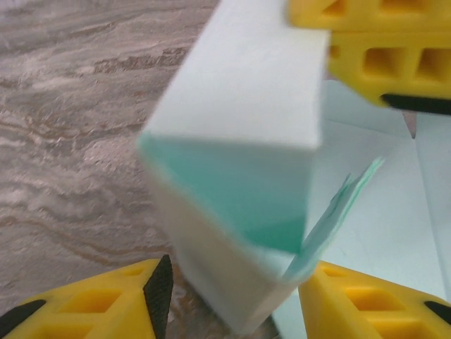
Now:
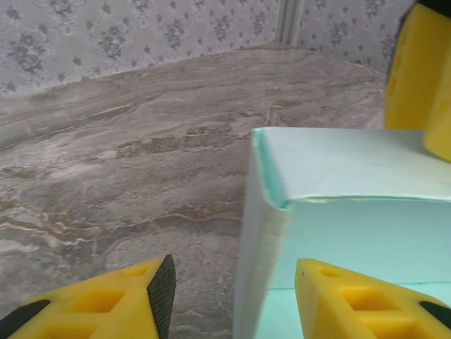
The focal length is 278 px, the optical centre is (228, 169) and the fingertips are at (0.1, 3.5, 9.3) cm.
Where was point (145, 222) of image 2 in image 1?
[119, 127]
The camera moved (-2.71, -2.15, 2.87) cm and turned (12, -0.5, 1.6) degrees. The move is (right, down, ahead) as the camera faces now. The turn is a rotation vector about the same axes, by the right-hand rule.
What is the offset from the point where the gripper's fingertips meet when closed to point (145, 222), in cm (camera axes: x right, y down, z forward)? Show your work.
In image 1: (119, 127)
Lens distortion: small
Corrected for the turn = (119, 127) rotated by (-12, 0.5, -1.6) degrees = (122, 189)
Shift in y = 189 - 222 = -33 px
Pixels from centre = 189 - 169 = 20 px
Depth = (focal length * move down - pixels from centre * move ahead) / shift = (278 * (-2.15) - 20 * 2.87) / (-33) = (-597.7 - 57.4) / (-33) = -655.1 / (-33) = 19.9 cm
Right of the camera = (x - centre x) * depth / focal length = (145 - 228) * 19.9 / 278 = -5.9 cm
Down from the camera = (y - centre y) * depth / focal length = (222 - 169) * 19.9 / 278 = 3.8 cm
Offset = (right, down, depth) - fingertips = (-5.9, 3.8, 19.9) - (0.1, 3.5, 9.3) = (-6.0, 0.3, 10.6) cm
Between the fingers? no
